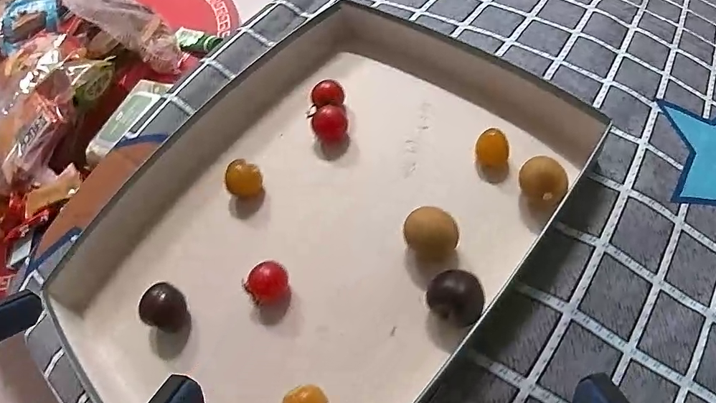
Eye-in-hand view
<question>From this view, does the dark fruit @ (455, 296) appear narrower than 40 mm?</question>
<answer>yes</answer>
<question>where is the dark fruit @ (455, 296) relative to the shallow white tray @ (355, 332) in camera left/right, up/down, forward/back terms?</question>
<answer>right 46 mm / up 19 mm / back 19 mm</answer>
